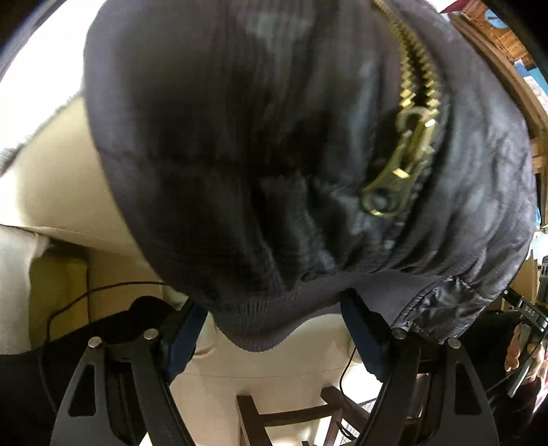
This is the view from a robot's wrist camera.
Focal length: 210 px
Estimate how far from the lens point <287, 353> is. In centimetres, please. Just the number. 55.5
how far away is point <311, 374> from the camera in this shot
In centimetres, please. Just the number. 56.8
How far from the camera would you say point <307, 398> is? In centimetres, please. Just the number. 54.8
